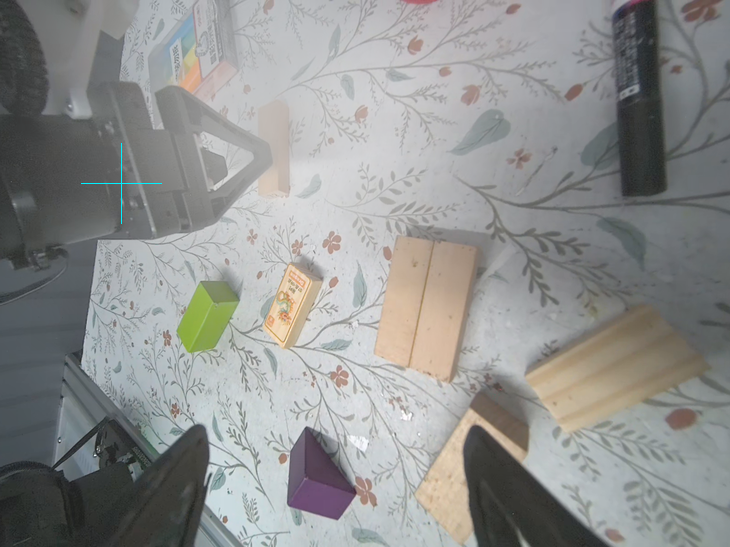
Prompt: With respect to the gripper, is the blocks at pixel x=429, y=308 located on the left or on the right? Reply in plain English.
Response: Right!

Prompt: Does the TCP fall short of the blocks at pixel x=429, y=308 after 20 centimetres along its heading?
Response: No.

